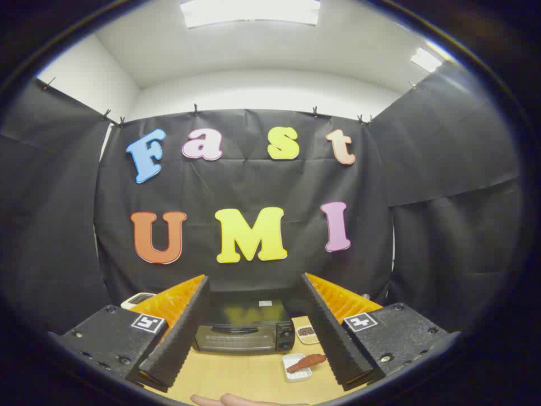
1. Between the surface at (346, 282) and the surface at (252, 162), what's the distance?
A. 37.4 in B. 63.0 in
A
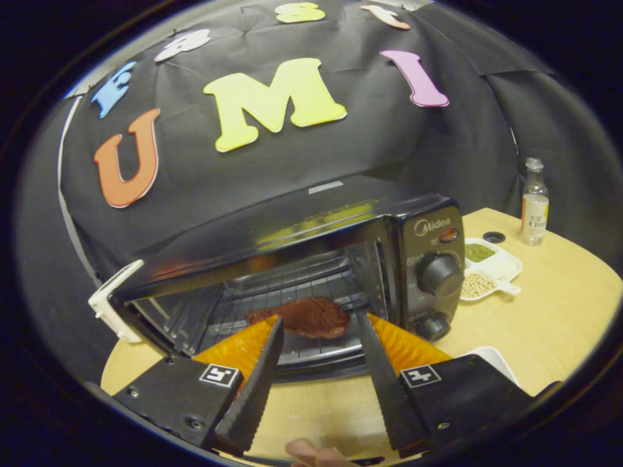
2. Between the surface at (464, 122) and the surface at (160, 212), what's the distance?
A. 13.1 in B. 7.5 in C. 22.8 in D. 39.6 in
D
